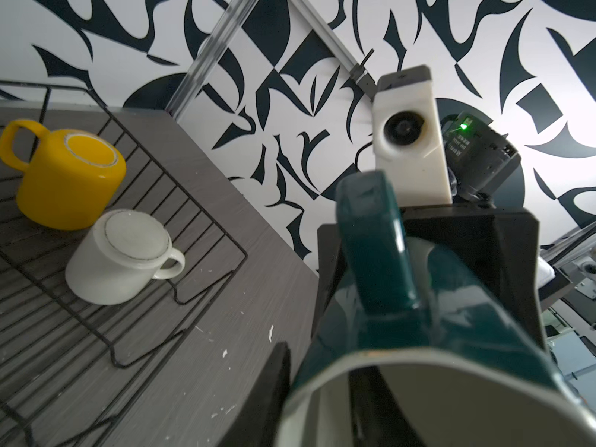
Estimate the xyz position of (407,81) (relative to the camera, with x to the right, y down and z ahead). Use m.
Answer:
(0.057, -0.070, 0.124)

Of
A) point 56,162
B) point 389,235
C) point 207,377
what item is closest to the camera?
point 389,235

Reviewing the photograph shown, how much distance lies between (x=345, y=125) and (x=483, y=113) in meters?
0.34

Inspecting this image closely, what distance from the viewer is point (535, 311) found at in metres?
0.09

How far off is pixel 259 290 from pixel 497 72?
724 mm

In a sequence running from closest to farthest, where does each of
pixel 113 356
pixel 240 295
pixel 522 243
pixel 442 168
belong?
pixel 522 243, pixel 442 168, pixel 113 356, pixel 240 295

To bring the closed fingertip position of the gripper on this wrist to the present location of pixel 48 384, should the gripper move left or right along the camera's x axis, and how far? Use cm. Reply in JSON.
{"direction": "left", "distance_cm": 25.4}

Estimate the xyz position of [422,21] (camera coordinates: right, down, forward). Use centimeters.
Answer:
(28.8, -43.7, 54.2)

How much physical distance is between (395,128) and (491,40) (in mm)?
647

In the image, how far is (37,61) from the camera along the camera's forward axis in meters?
0.45

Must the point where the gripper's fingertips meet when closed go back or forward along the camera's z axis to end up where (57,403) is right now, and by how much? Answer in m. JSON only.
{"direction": "forward", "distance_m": 0.172}

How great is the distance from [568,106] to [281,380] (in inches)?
32.46

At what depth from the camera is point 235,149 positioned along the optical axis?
777 mm

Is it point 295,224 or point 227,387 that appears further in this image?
point 295,224

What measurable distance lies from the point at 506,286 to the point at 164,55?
779 millimetres

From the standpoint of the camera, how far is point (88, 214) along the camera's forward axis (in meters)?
0.35

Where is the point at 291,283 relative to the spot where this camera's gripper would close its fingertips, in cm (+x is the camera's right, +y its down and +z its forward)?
(-2.1, 10.4, 59.0)

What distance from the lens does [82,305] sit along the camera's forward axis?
13.07 inches

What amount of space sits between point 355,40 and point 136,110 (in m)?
0.58

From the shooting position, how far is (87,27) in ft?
1.50

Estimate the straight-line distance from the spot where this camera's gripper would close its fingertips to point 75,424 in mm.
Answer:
315

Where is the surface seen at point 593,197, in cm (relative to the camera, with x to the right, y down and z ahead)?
(73.7, -6.0, 56.3)

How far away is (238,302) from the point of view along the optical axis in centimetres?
51.3

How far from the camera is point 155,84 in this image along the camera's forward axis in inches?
26.53

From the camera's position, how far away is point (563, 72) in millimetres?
503

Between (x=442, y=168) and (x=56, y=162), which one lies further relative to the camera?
(x=56, y=162)

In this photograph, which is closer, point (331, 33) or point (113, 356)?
point (113, 356)
